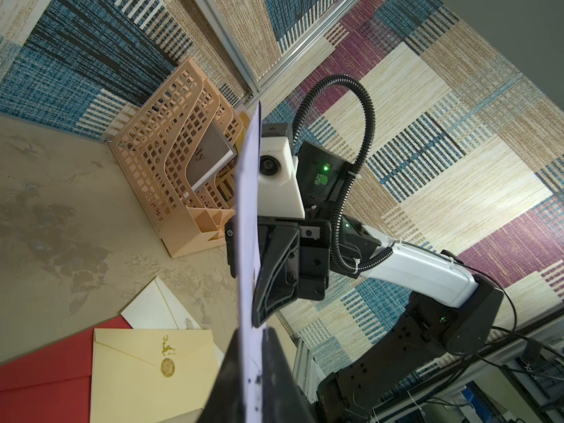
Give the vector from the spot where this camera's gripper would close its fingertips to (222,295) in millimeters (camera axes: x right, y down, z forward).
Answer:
(-138, 141, 467)

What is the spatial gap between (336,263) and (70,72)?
54.6 cm

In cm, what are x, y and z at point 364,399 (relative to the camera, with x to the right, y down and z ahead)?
(15.1, 33.1, 47.4)

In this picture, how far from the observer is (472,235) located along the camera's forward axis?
699 mm

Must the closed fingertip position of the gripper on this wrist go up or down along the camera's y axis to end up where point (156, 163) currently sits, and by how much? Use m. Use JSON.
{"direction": "up", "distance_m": 0.150}

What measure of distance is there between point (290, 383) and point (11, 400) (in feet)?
0.97

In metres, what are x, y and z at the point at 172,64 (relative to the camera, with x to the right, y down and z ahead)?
(-0.262, -0.328, 0.529)

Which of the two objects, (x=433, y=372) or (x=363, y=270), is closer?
(x=363, y=270)

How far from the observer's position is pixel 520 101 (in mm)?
672

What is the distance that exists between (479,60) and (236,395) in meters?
0.93

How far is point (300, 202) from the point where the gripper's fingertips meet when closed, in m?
0.13

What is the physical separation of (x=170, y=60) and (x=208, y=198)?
13.27 inches

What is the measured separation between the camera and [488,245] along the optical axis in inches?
27.23

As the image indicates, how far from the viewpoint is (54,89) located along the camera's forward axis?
1.269 ft

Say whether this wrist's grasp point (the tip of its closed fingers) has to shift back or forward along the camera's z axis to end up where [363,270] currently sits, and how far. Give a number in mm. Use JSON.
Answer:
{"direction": "forward", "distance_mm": 217}

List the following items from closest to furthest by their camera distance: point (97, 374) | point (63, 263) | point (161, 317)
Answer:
point (97, 374) < point (63, 263) < point (161, 317)

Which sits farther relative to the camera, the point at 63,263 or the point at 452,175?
the point at 452,175

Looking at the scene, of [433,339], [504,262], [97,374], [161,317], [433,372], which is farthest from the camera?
[433,372]

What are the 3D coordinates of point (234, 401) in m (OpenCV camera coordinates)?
(-0.013, 0.047, 0.063)

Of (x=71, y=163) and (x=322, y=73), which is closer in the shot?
(x=71, y=163)

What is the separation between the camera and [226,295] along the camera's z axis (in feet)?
1.90

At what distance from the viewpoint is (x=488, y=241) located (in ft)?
2.27

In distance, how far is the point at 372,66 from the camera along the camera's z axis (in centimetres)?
74.8

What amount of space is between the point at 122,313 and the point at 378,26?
0.94 meters

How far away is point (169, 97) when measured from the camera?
1.716 feet

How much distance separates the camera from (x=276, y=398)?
0.220 feet

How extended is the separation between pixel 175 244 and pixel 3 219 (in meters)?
0.26
